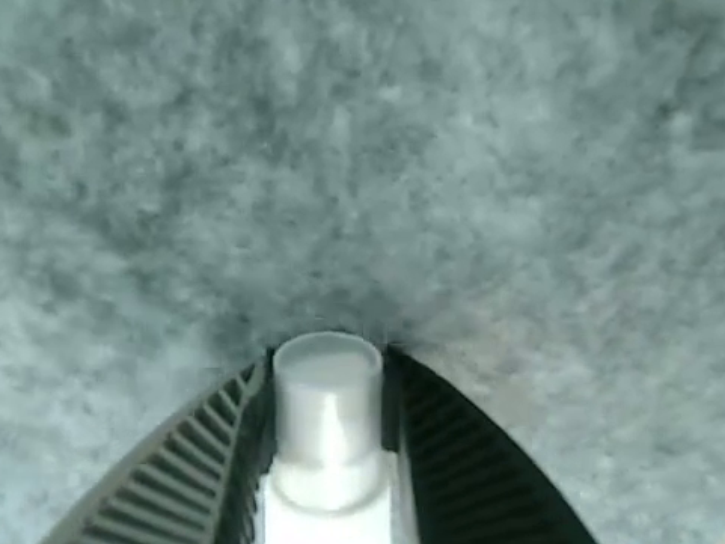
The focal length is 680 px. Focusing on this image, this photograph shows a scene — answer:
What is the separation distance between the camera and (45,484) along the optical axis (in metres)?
0.122

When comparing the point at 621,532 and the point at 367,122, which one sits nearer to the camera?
the point at 367,122

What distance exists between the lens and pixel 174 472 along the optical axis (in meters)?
0.097

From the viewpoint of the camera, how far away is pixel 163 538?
0.085 meters

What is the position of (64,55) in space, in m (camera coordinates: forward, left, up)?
(0.091, 0.039, 0.029)

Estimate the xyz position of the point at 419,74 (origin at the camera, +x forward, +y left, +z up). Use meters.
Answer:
(0.103, -0.009, 0.029)

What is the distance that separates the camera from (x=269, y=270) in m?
0.112

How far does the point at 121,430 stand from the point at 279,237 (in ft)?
0.151

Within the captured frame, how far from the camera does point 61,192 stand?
9.9cm

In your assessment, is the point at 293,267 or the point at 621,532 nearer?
the point at 293,267

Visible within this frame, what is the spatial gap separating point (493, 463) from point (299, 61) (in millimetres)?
64

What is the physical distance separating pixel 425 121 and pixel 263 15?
1.13 inches

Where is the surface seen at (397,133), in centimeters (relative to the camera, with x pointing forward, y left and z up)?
(10.6, -0.5, 2.1)

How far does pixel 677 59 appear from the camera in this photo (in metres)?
0.111

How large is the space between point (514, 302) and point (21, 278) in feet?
0.273

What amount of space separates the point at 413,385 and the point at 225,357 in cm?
3.3

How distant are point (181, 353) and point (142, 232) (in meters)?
0.023

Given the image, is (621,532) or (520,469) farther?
(621,532)

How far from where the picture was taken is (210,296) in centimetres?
11.2

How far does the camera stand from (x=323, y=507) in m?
0.118

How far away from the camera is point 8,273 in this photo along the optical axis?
10.3 cm
